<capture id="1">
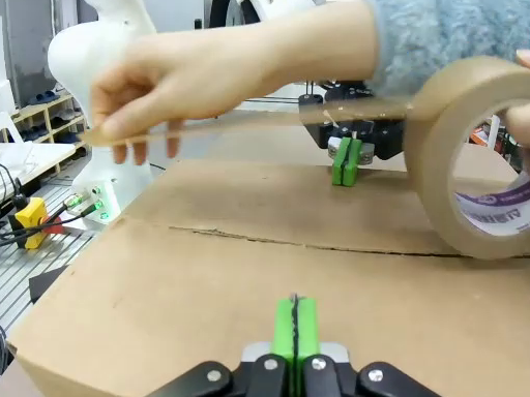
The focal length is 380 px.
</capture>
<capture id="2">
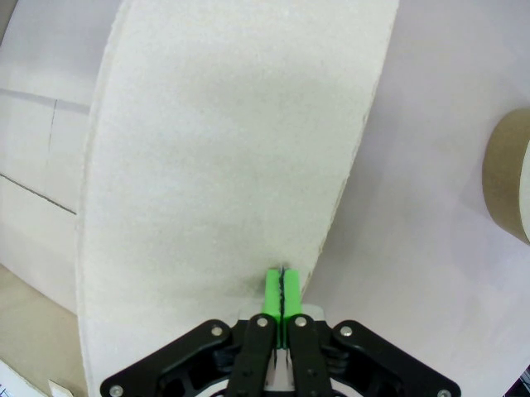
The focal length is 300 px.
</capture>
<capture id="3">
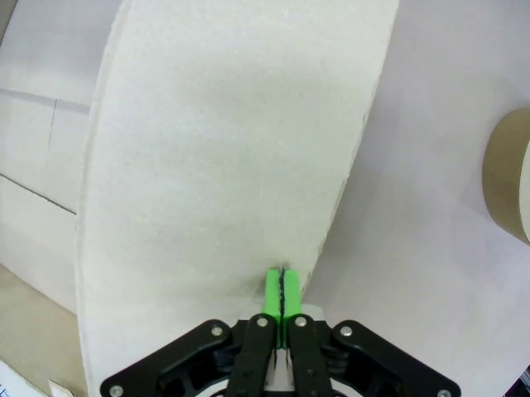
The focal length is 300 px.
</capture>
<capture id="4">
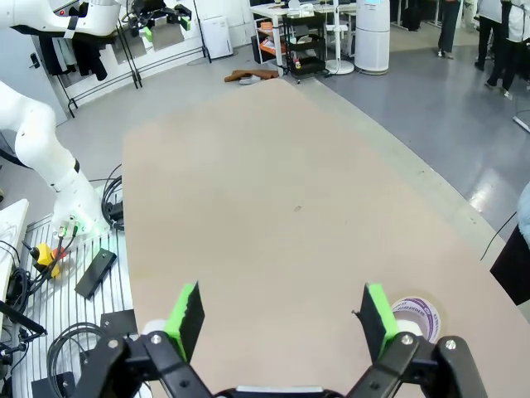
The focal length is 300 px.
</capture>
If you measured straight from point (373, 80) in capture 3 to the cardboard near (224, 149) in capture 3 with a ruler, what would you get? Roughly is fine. Approximately 0.07 m.
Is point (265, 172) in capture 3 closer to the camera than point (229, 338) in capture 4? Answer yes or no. Yes.
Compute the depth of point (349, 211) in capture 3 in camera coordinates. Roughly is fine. Approximately 0.21 m.
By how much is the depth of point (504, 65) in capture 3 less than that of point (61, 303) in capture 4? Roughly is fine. 0.48 m.
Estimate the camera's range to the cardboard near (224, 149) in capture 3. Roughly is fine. Approximately 0.12 m.
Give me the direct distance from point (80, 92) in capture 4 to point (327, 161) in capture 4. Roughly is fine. Approximately 4.11 m.
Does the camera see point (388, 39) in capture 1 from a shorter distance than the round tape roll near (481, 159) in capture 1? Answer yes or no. Yes.
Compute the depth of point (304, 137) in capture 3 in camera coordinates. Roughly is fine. Approximately 0.12 m.
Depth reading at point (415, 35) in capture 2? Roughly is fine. Approximately 0.17 m.
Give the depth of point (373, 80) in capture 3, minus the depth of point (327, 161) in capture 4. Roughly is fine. -0.55 m.
